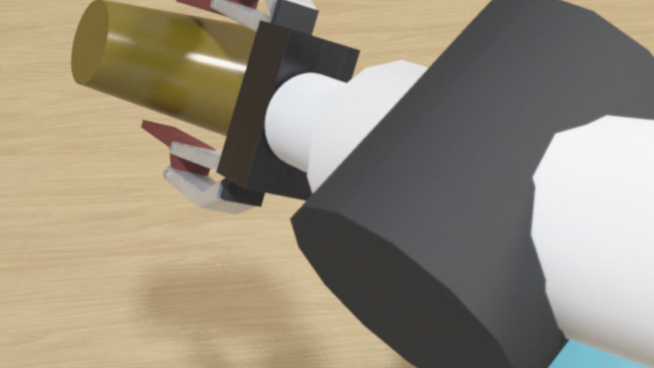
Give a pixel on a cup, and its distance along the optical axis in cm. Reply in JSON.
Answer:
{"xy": [163, 61], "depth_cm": 61.6}

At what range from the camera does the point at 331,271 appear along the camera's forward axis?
0.41 metres

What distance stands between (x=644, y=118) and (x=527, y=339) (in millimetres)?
87

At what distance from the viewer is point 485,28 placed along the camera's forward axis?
397 mm

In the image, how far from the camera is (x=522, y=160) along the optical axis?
357 millimetres

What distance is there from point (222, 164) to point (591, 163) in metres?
0.23

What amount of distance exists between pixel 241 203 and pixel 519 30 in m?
0.22

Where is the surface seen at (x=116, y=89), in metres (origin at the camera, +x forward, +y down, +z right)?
(0.619, -0.054, -0.120)

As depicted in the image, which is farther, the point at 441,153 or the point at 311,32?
the point at 311,32

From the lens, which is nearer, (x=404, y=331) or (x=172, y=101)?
(x=404, y=331)

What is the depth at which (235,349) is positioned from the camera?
1502 mm

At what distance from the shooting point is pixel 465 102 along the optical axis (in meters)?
0.37

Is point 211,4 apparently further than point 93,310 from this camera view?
No

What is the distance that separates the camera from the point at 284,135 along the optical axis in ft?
1.62

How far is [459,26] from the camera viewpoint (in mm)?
1718

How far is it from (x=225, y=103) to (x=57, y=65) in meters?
1.08

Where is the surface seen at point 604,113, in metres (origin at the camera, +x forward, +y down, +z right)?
(0.366, -0.024, 0.094)

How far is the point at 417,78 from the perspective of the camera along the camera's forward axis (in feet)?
1.39
